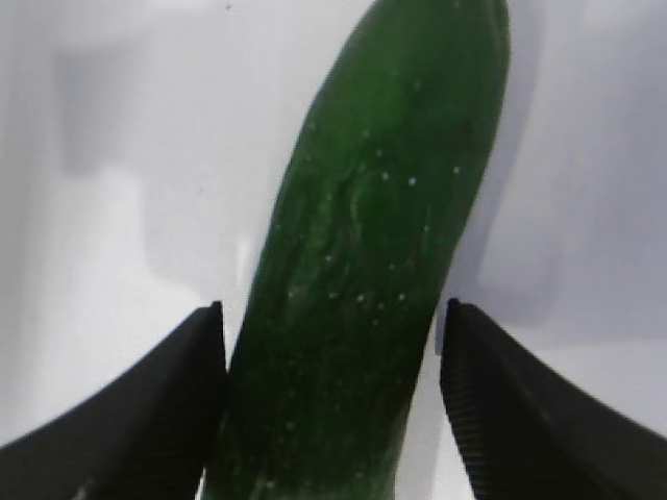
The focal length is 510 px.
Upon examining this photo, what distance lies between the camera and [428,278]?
10.4cm

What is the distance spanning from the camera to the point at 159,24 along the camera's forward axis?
0.14 metres

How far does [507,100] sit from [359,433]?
0.09 meters

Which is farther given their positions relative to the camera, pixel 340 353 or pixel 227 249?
pixel 227 249

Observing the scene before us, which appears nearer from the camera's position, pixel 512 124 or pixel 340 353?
pixel 340 353

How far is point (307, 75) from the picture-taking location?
0.456 ft

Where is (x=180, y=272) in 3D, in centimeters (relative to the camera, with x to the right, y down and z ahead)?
(-4.5, 1.2, 14.8)

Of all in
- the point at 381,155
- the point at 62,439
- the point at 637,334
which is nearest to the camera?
the point at 62,439

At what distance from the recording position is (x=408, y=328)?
0.336ft

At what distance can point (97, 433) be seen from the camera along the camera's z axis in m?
0.07

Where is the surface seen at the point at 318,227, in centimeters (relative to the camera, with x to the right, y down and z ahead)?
(-0.3, -0.1, 9.8)

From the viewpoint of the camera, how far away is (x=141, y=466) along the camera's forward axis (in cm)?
7.3

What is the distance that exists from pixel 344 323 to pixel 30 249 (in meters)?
0.11

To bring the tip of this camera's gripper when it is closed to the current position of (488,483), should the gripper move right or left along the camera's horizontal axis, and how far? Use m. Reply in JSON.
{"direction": "right", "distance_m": 0.029}

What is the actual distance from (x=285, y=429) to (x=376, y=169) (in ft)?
0.17

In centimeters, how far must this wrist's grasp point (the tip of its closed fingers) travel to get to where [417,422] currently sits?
4.0

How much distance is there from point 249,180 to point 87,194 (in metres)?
0.05

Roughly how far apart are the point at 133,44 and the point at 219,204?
0.169ft

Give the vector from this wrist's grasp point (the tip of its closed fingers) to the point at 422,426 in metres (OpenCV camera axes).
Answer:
(0.025, 0.028, 0.019)

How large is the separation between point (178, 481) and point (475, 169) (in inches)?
3.23

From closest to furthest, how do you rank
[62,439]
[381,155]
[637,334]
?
1. [62,439]
2. [381,155]
3. [637,334]

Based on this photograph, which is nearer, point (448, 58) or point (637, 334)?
point (448, 58)

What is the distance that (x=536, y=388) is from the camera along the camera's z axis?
0.08m

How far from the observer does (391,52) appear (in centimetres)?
9.9

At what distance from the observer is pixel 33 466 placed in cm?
6.2

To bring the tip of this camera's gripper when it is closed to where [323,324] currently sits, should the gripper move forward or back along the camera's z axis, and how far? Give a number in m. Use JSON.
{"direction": "back", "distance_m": 0.024}

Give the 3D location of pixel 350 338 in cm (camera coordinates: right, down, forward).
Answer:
(0.3, 2.1, 9.8)
